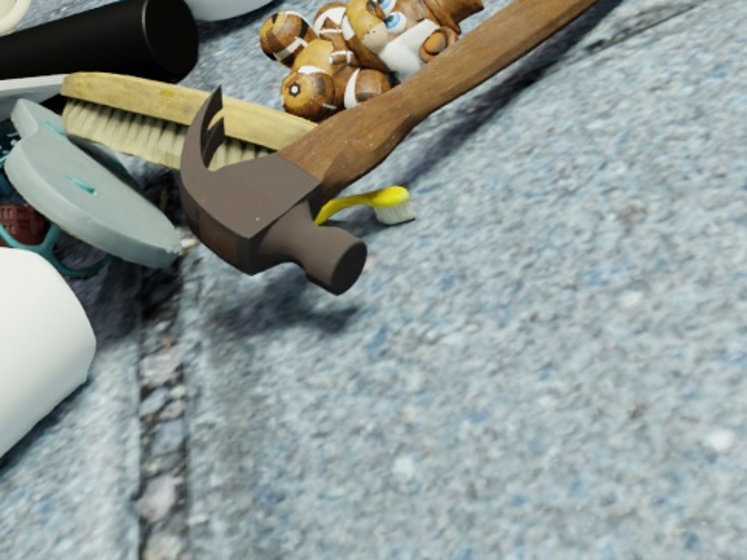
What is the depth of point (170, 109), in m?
0.731
